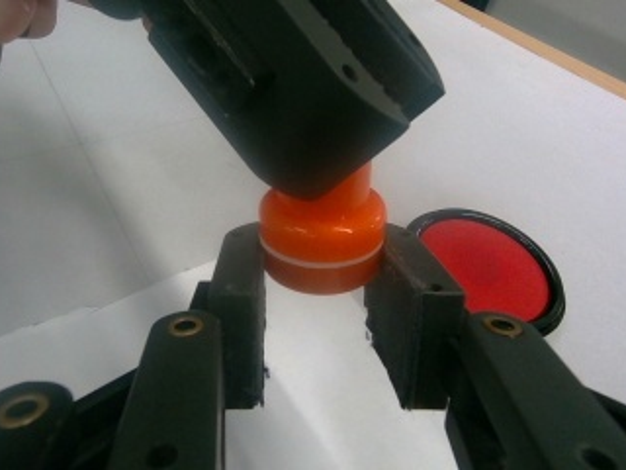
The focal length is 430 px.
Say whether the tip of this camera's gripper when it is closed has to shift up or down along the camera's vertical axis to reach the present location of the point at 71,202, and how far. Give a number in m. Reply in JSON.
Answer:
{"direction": "up", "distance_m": 0.021}

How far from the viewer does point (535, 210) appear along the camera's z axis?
236mm

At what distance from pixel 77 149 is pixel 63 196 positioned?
0.03 m

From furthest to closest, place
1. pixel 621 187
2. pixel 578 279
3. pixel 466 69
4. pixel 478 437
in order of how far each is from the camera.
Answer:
pixel 466 69, pixel 621 187, pixel 578 279, pixel 478 437

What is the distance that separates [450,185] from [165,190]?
15.1cm

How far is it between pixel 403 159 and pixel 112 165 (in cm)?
15.8

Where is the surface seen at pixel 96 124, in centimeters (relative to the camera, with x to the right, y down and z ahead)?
(-11.8, -6.0, 22.2)

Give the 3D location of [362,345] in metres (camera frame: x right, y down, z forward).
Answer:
(0.018, 0.041, 0.161)

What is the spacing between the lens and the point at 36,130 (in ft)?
0.69

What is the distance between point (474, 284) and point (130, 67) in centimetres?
24.0

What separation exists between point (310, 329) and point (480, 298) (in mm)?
68

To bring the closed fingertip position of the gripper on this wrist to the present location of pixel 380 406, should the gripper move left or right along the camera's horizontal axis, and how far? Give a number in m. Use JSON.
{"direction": "right", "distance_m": 0.023}

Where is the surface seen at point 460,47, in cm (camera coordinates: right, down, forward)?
(12.6, -16.1, 37.5)

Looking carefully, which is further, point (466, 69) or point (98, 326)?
point (466, 69)

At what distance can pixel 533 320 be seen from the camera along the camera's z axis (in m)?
0.17

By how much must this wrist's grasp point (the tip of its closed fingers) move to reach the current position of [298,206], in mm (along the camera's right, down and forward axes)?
(-2, -11, -37)

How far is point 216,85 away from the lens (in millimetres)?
69

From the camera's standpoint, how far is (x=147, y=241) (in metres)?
0.17

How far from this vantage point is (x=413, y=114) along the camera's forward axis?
84 millimetres

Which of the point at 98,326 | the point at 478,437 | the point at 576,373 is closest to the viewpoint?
the point at 478,437

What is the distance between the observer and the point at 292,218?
7.6 centimetres

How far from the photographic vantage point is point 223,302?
0.07m

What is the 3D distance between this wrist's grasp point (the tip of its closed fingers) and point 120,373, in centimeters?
7.9

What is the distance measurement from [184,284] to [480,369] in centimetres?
12.5

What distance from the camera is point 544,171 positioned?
26.4cm

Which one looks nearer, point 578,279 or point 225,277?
point 225,277

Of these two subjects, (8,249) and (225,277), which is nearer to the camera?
(225,277)
